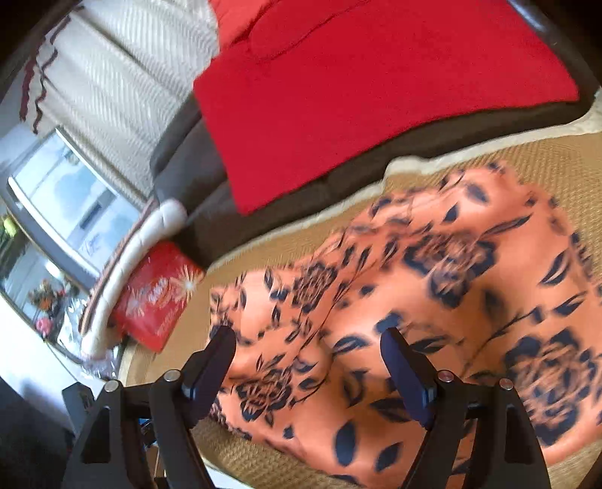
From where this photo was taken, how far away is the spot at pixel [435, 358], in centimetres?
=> 11.5 centimetres
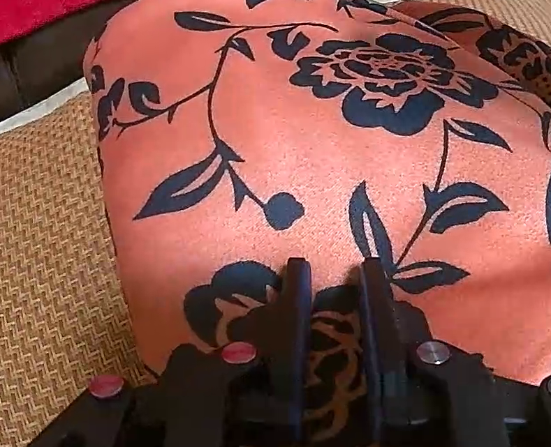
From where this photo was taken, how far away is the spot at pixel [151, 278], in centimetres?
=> 10.5 centimetres
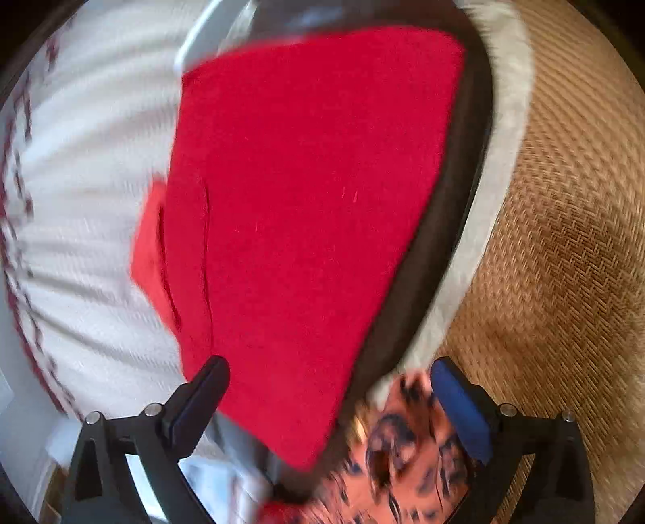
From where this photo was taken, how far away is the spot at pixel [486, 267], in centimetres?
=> 10.4 centimetres
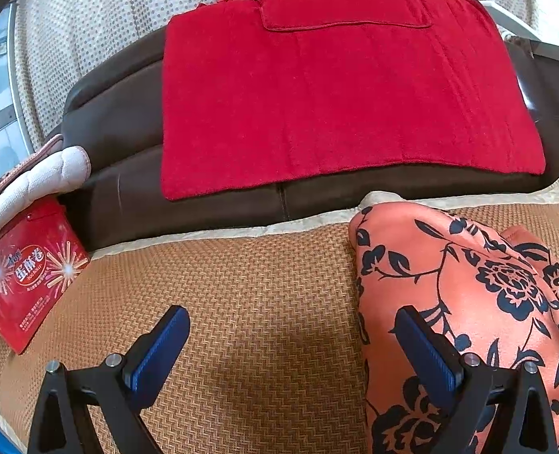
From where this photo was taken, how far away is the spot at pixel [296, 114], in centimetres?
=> 39.6 centimetres
